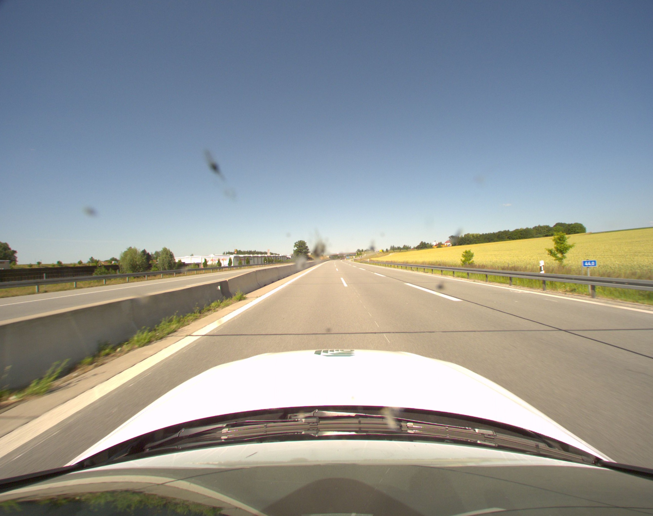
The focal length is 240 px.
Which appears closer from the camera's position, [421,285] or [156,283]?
[421,285]

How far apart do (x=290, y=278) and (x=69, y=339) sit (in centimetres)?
1611

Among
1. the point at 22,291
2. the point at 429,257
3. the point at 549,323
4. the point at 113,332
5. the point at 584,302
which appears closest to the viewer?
the point at 113,332

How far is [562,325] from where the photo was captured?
210 inches

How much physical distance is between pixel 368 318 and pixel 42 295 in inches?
700

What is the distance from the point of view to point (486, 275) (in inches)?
697

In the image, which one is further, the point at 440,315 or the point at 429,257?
the point at 429,257

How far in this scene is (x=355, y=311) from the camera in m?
6.98

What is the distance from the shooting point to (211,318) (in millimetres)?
6389

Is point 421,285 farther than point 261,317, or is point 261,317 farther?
point 421,285

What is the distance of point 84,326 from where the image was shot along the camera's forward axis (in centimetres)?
401

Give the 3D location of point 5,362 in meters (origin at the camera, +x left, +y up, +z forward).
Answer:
(4.00, -1.28, 3.00)

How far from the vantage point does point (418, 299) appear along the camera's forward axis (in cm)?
875

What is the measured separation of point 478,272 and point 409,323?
41.0ft

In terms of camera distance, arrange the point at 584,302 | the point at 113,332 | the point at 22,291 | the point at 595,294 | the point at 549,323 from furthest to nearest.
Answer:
the point at 22,291 > the point at 595,294 > the point at 584,302 > the point at 549,323 > the point at 113,332

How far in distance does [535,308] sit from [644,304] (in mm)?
3606

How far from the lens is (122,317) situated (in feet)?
15.6

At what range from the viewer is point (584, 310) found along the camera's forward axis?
6.72 meters

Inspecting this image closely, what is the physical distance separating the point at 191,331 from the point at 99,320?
5.06 feet

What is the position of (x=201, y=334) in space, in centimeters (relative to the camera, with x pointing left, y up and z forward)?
(269, -161, 508)

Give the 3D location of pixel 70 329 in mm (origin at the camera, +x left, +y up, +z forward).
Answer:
(4052, -1128, 3804)

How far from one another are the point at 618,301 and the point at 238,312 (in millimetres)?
12086

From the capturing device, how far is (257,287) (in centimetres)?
1332
